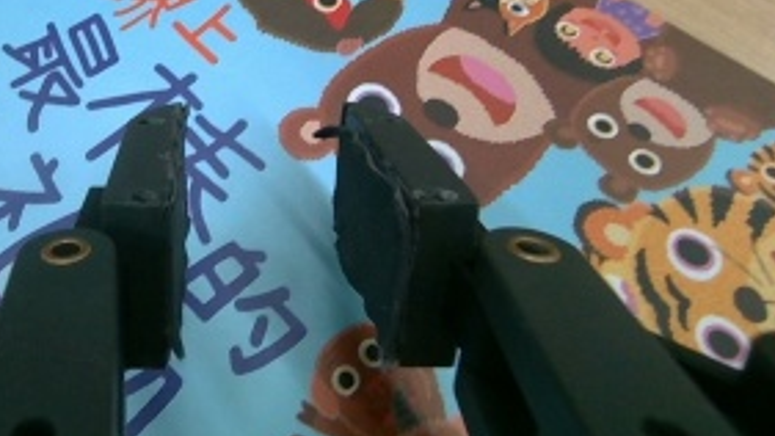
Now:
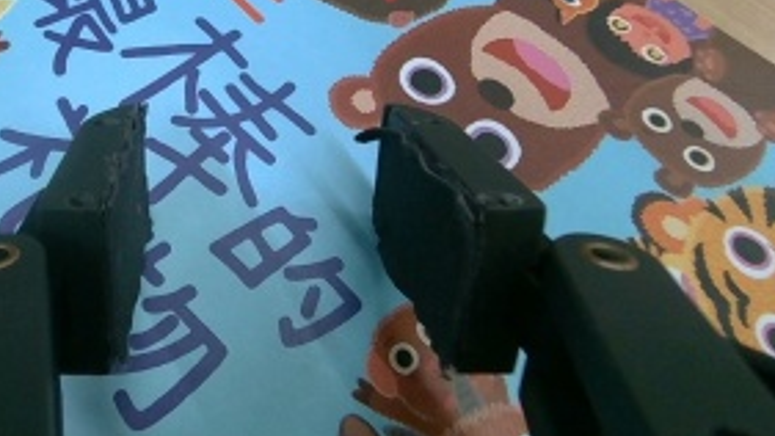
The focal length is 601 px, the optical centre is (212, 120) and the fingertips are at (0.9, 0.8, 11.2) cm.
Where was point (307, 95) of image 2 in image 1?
[258, 131]
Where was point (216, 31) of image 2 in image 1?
[173, 76]
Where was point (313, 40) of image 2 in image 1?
[264, 75]
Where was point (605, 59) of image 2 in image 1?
[552, 67]
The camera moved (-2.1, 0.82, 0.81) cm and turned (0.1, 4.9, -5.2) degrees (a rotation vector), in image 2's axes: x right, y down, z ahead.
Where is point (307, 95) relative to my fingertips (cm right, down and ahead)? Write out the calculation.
Match in image 1: (258, 131)
Lens distortion: small
Without the rotation = (258, 131) rotated by (-0.1, -4.9, 5.2) degrees = (205, 134)
Shift in x = 205 - 307 = -102 px
Pixels from centre = 205 - 212 = -7 px
Depth = (focal length · move right - pixels from centre · move ahead) / shift = (601 · (-2.1) - (-7) · 0.81) / (-102) = (-1262.1 - (-5.67)) / (-102) = -1256.43 / (-102) = 12.3 cm
Right of the camera = (x - centre x) · depth / focal length = (307 - 212) · 12.3 / 601 = 1.9 cm
Down from the camera = (y - centre y) · depth / focal length = (95 - 120) · 12.3 / 601 = -0.5 cm
From the fingertips = (right, down, depth) - fingertips = (1.9, -0.5, 12.3) - (0.9, 0.8, 11.2) = (1.0, -1.3, 1.1) cm
Between the fingers? maybe
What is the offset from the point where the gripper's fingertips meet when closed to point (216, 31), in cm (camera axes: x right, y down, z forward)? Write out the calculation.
Match in image 1: (173, 76)
Lens distortion: small
Without the rotation = (173, 76) rotated by (-0.1, -4.9, 5.2) degrees = (125, 71)
Shift in x = 125 - 216 = -91 px
Pixels from centre = 125 - 212 = -87 px
Depth = (focal length · move right - pixels from centre · move ahead) / shift = (601 · (-2.1) - (-87) · 0.81) / (-91) = (-1262.1 - (-70.47)) / (-91) = -1191.63 / (-91) = 13.1 cm
Right of the camera = (x - centre x) · depth / focal length = (216 - 212) · 13.1 / 601 = 0.1 cm
Down from the camera = (y - centre y) · depth / focal length = (31 - 120) · 13.1 / 601 = -1.9 cm
From the fingertips = (right, down, depth) - fingertips = (0.1, -1.9, 13.1) - (0.9, 0.8, 11.2) = (-0.8, -2.7, 1.9) cm
Between the fingers? no
